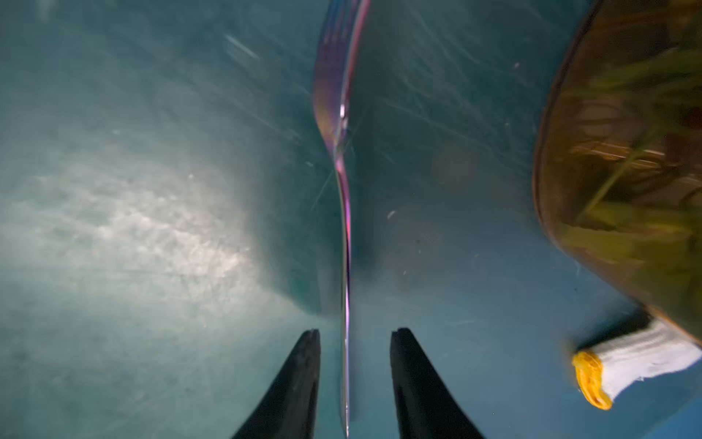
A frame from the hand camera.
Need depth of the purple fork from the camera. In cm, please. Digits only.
6.9
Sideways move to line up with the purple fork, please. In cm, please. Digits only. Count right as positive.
-0.8
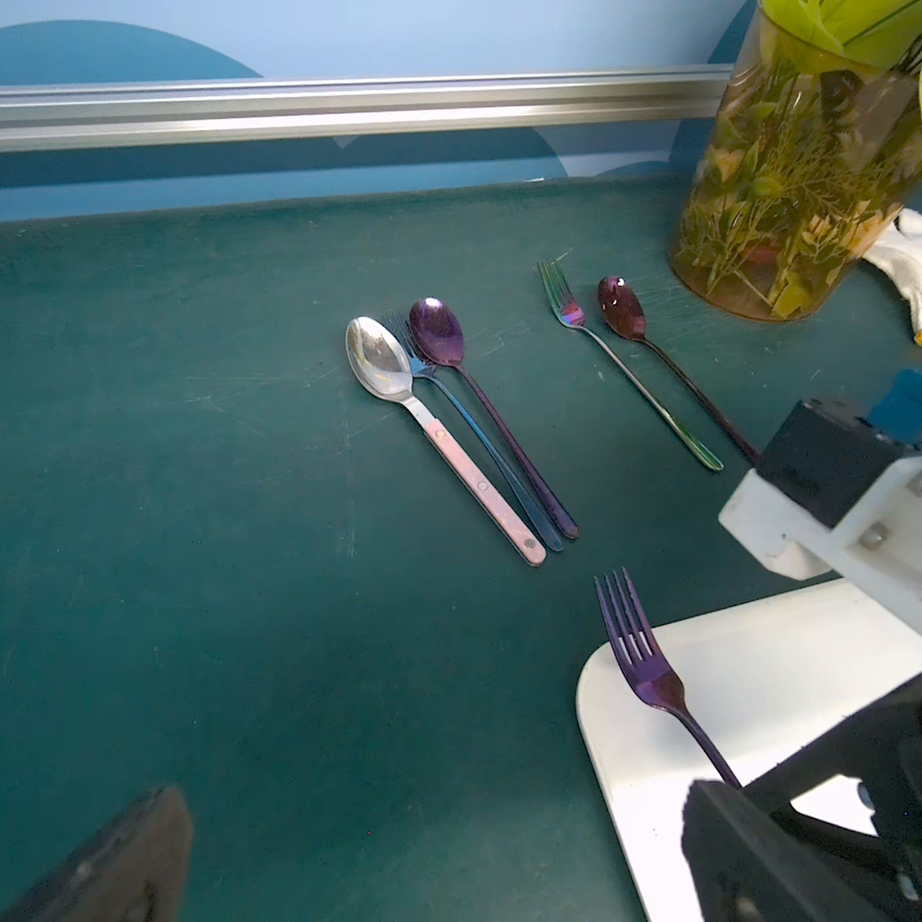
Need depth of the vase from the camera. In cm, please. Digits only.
34.1
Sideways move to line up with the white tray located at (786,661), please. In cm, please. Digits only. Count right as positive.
19.2
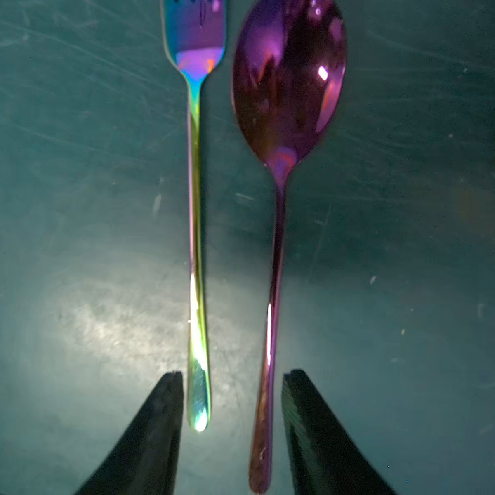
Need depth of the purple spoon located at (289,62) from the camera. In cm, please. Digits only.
10.0
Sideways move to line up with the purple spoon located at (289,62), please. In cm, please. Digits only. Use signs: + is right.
1.7
